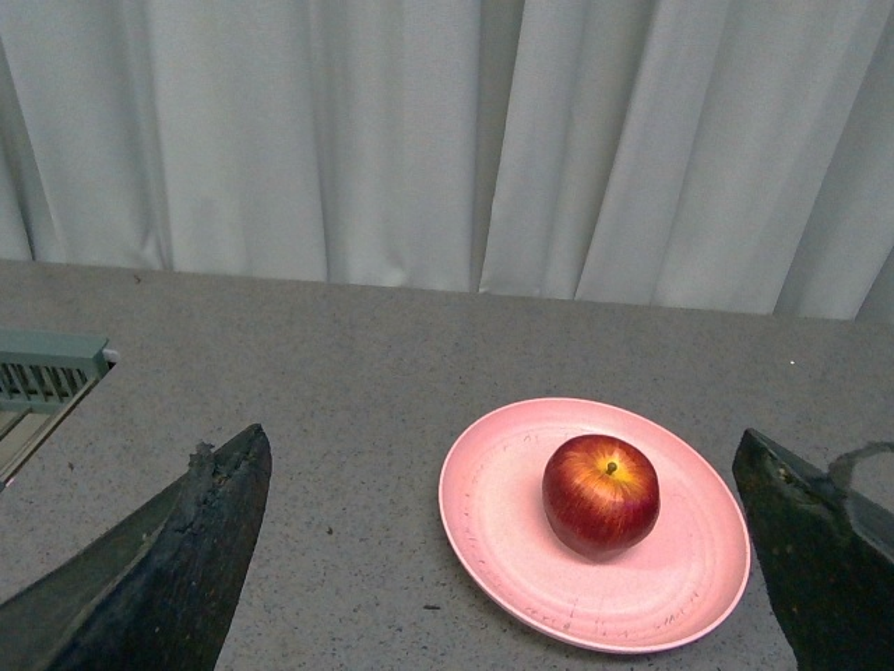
In image coordinates, the pink plate seen at <675, 586> lies on the following side of the gripper: right.
With respect to the apple, the fingertips show up on the left side of the frame.
Vertical direction in the photo, the pink plate seen at <675, 586> to the apple: up.
